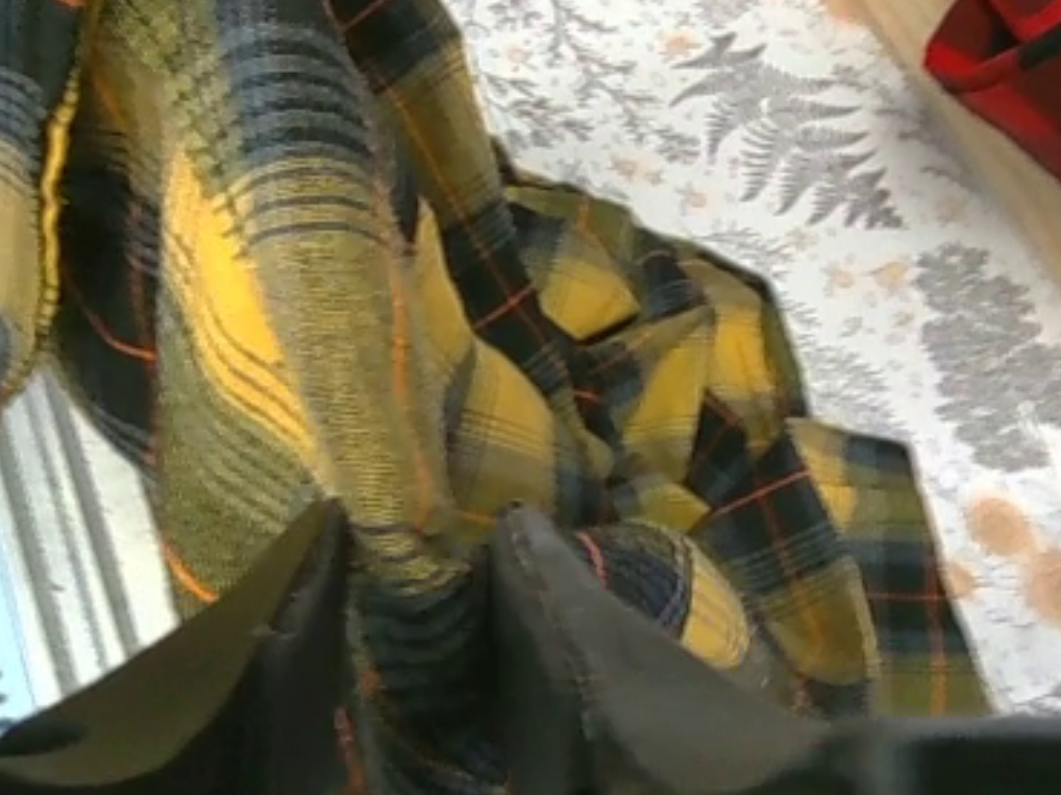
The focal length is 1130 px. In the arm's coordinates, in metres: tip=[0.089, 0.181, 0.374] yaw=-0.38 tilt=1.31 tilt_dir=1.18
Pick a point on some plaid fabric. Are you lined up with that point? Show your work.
Plaid fabric: at (162, 110)
Where the gripper would land if lowered vertically: (420, 502)
Error right in the image ≈ -0.036 m
Error up in the image ≈ 0.053 m
Image right, in the arm's axes = (cos(yaw), sin(yaw)) = (cos(-0.38), sin(-0.38)) = (0.929, -0.371)
Image up, in the arm's axes = (-sin(yaw), cos(yaw)) = (0.371, 0.929)
Move = error right × image right + error up × image up = -0.036 × (0.929, -0.371) + 0.053 × (0.371, 0.929) = (-0.014, 0.063) m
Target = tip + move = (0.089, 0.181) + (-0.014, 0.063) = (0.075, 0.244) m
Distance to move = √((-0.014)² + 0.063²) = 0.065 m
Lined up (within 0.02 m)? 0.065 ≥ 0.02, so no
